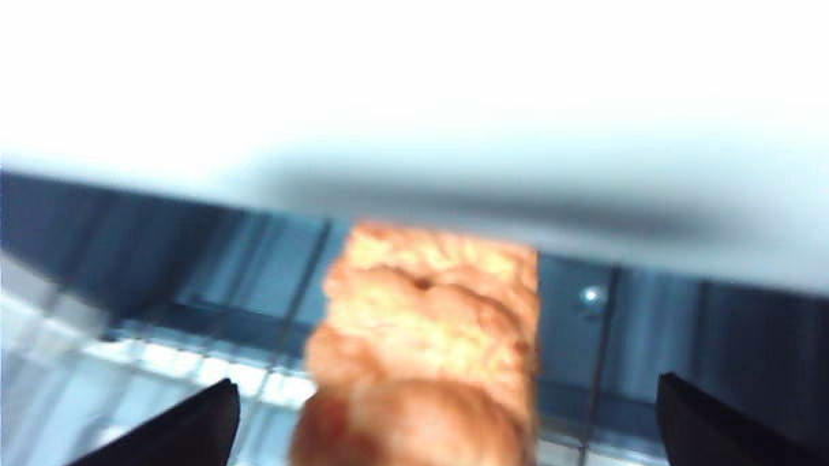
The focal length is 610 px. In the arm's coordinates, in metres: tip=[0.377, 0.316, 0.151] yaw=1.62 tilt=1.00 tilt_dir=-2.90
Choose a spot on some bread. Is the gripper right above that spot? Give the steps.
Bread: pixel (415, 333)
Going straight down, the gripper lands at: (452, 396)
Offset right in the image ≈ -0.006 m
Offset up in the image ≈ 0.010 m
Image right, in the arm's axes = (cos(yaw), sin(yaw)) = (cos(1.62), sin(1.62)) = (-0.049, 0.999)
Image up, in the arm's axes = (-sin(yaw), cos(yaw)) = (-0.999, -0.049)
Move = offset right × image right + offset up × image up = -0.006 × (-0.049, 0.999) + 0.010 × (-0.999, -0.049) = (-0.010, -0.006) m
Goal = tip + move = (0.377, 0.316) + (-0.010, -0.006) = (0.367, 0.310) m
Distance to move = √((-0.010)² + (-0.006)²) = 0.012 m
Lined up (within 0.02 m)? 0.012 < 0.02, so yes
